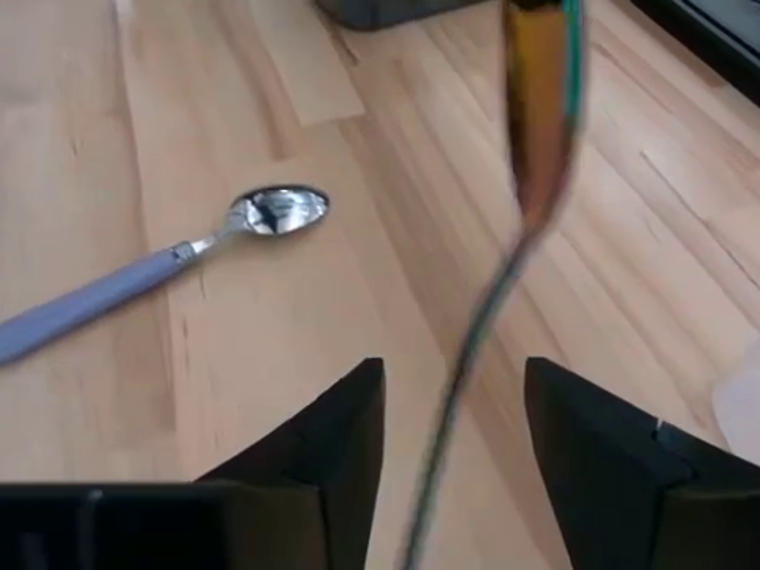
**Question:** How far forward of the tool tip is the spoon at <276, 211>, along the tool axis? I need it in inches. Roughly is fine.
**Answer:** 6 in

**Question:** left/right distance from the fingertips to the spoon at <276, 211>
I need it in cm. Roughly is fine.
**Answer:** 8 cm left

